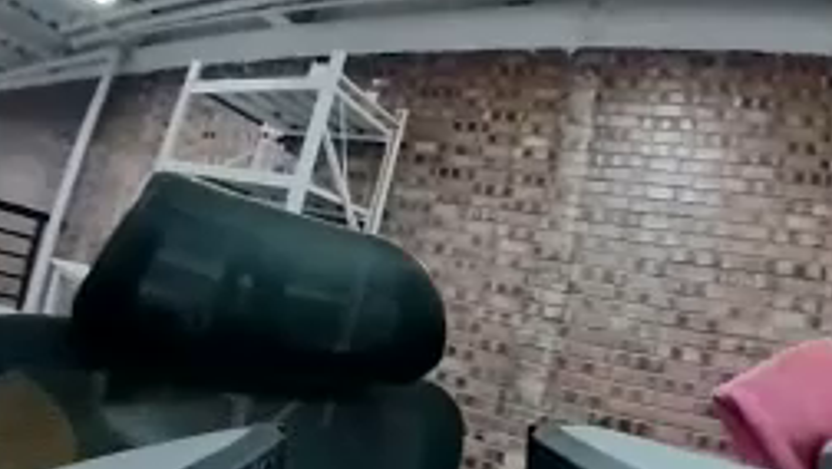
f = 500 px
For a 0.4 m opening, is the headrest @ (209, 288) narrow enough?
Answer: yes
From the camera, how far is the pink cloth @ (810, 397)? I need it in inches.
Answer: 7.3 in
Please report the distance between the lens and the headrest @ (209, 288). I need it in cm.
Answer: 38.3 cm
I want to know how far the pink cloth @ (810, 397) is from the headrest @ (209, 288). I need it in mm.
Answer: 401 mm
